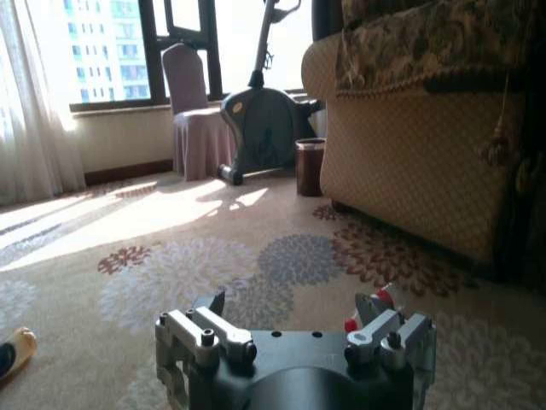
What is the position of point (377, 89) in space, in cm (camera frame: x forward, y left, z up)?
(98.9, -36.0, 31.8)

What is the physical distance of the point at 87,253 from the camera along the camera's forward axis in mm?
1298

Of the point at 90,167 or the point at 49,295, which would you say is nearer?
the point at 49,295

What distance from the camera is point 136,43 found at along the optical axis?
2.633 metres

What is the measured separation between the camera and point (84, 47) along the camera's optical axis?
8.022 ft

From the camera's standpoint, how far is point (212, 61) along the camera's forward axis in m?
2.952

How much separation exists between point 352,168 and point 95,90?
8.069 ft

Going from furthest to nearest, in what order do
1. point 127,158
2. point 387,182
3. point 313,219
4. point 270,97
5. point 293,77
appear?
point 293,77
point 127,158
point 270,97
point 313,219
point 387,182

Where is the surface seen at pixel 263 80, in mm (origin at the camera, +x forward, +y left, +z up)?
(2237, 109, 769)

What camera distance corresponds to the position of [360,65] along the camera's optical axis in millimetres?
1057

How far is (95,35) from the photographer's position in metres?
2.469

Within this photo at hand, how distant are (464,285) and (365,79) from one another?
63.5 cm

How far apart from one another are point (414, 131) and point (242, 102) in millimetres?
1451

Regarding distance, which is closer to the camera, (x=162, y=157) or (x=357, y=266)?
(x=357, y=266)

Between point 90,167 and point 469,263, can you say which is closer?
point 469,263

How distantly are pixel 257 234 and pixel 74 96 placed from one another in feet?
7.287

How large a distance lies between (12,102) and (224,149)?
160.0 cm

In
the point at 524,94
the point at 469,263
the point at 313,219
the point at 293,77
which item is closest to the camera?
the point at 524,94

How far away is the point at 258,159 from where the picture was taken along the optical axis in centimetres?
231.5

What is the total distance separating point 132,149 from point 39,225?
42.73 inches

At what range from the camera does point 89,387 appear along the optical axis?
66.2 cm

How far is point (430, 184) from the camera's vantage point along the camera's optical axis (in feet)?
3.319

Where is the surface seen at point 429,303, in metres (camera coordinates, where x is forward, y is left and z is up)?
(0.836, -0.463, -0.218)
